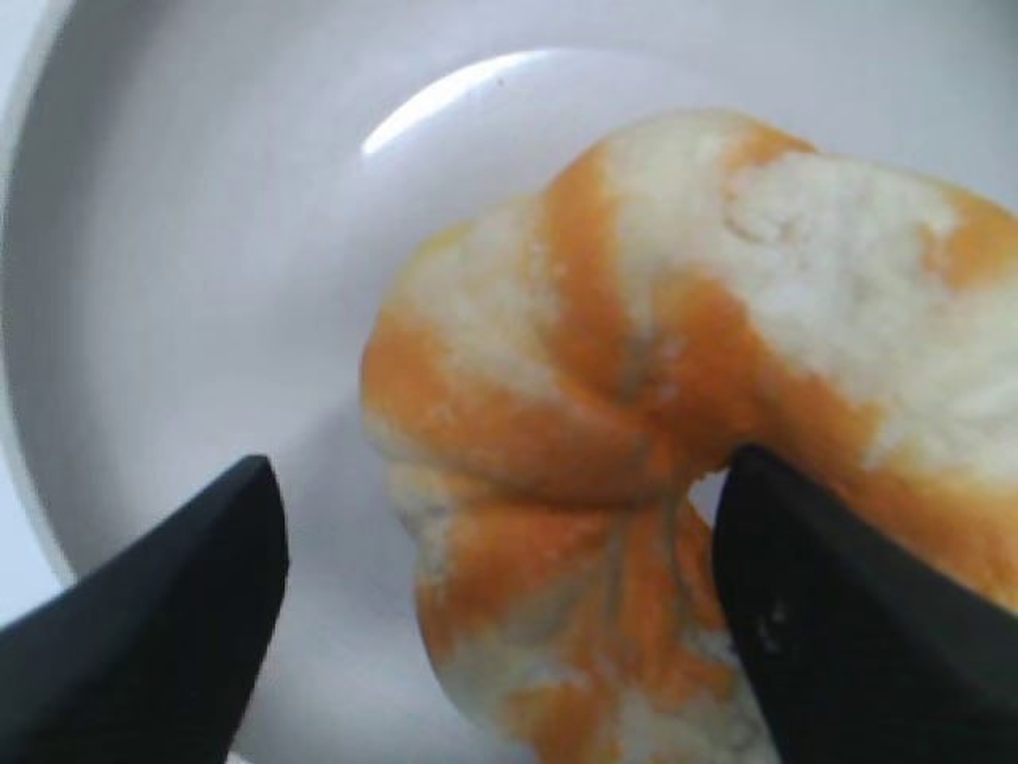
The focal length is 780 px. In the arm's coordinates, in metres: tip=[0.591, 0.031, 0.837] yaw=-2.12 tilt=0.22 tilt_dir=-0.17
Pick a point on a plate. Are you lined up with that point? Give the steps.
Plate: at (234, 166)
Going straight down, the gripper lands at: (504, 517)
Error right in the image ≈ -0.061 m
Error up in the image ≈ 0.053 m
Image right, in the arm's axes = (cos(yaw), sin(yaw)) = (cos(-2.12), sin(-2.12)) = (-0.522, -0.853)
Image up, in the arm's axes = (-sin(yaw), cos(yaw)) = (0.853, -0.522)
Move = error right · image right + error up · image up = -0.061 · (-0.522, -0.853) + 0.053 · (0.853, -0.522) = (0.077, 0.024) m
Target = tip + move = (0.591, 0.031) + (0.077, 0.024) = (0.668, 0.055) m
Length of the move = √(0.077² + 0.024²) = 0.081 m
Lined up (within 0.02 m)? 0.081 ≥ 0.02, so no
